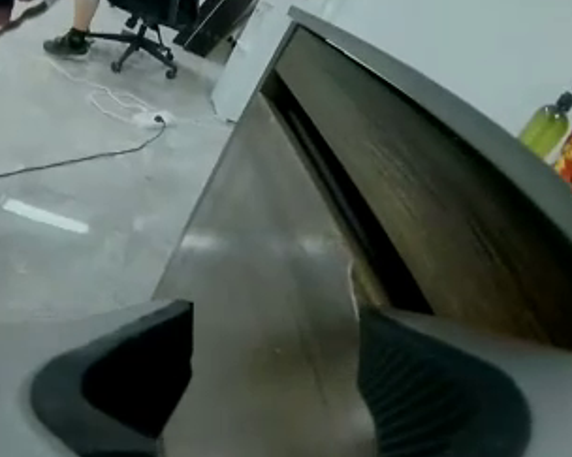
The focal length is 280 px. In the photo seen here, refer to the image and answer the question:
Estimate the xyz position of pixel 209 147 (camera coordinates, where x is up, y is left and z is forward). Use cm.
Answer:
(41.4, 39.9, 139.8)

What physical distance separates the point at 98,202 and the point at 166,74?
1280 millimetres

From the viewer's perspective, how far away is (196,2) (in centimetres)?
128.6

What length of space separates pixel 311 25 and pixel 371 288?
20.6 cm

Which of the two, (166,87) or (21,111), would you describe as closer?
(21,111)

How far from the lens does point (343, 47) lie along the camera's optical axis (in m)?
0.153

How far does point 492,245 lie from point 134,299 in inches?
32.31

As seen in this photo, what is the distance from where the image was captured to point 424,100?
0.102 metres

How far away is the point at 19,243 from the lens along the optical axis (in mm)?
599

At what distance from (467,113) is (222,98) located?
1.740m

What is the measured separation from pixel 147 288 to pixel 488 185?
845 mm

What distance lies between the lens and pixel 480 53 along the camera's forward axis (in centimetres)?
56.1

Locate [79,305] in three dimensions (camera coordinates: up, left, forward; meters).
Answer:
(-0.218, 0.511, 0.628)

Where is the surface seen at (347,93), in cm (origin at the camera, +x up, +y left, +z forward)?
(8.1, -3.9, 15.8)

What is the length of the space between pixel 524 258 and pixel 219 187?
0.298m

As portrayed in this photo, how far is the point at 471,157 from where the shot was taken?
9.2 centimetres

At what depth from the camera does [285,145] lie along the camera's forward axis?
0.207 metres

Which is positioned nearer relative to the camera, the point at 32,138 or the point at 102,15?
the point at 32,138

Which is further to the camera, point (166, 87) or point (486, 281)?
point (166, 87)

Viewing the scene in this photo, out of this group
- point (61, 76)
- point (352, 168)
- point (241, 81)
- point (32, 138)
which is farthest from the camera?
point (241, 81)

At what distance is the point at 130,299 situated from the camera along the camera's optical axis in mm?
718

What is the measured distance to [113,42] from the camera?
60.92 inches

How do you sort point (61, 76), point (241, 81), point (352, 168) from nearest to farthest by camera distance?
point (352, 168), point (61, 76), point (241, 81)
